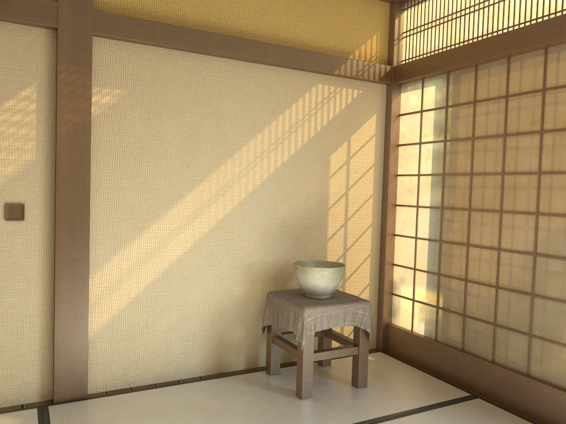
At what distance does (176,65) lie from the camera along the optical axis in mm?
3245

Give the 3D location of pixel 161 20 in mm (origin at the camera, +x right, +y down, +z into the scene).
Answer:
(-792, -1248, 3184)

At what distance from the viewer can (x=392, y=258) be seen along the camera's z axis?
13.5 ft

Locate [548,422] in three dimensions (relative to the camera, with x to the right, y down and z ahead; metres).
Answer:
(1.55, 1.23, 2.87)

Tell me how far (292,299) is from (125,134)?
4.98 ft

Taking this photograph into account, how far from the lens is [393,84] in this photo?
4022mm

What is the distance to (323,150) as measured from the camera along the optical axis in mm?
3824

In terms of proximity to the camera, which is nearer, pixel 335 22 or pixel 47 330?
pixel 47 330

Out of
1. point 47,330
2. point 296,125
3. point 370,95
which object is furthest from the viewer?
point 370,95

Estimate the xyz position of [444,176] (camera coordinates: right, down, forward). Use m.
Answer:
(1.20, -0.26, 3.64)

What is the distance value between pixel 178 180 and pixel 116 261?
0.66 meters

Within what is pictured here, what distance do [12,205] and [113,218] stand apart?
22.1 inches

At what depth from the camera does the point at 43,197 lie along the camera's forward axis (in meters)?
2.92

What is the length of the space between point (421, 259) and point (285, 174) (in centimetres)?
126

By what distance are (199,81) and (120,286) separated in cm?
146

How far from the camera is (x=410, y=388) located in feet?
10.9

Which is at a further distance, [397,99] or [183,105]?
[397,99]

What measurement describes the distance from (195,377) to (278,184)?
1.50 m

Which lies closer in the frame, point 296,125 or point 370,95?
point 296,125

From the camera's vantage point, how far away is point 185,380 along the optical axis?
3.37m

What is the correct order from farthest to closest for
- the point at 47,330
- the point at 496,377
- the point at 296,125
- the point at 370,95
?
the point at 370,95 → the point at 296,125 → the point at 496,377 → the point at 47,330

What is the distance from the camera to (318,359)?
10.3 ft

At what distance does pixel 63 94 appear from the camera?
9.41 ft
